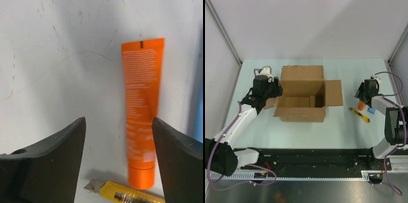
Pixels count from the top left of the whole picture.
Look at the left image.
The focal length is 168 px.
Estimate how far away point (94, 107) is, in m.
0.20
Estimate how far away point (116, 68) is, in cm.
19.3
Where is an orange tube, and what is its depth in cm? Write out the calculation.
Pixel: (141, 114)
Endpoints: (132, 186), (143, 40)
Size in the image = √((143 − 132)² + (186 − 40)²) = 146 px
Actual size ≈ 15.5 cm
Distance from the camera = focal length × actual size ÷ size in the image = 168 × 15.5 ÷ 146 = 17.8 cm
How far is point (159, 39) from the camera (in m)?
0.17
